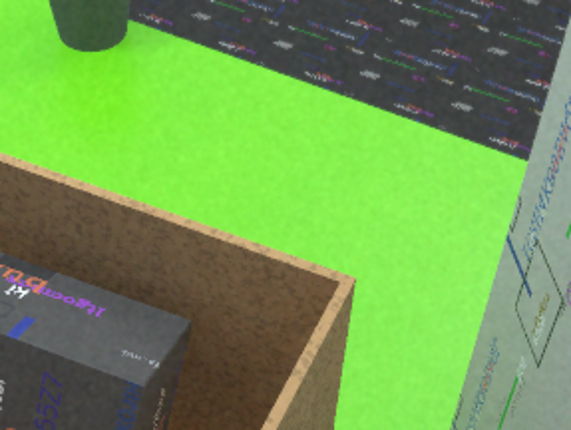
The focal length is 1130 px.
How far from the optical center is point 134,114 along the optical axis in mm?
771

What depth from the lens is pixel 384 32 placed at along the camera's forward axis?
1850mm

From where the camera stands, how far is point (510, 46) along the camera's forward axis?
1.838 metres

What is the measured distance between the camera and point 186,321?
18.87 inches

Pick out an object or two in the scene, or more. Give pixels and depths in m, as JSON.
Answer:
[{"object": "box", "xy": [14, 371], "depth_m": 0.442}]
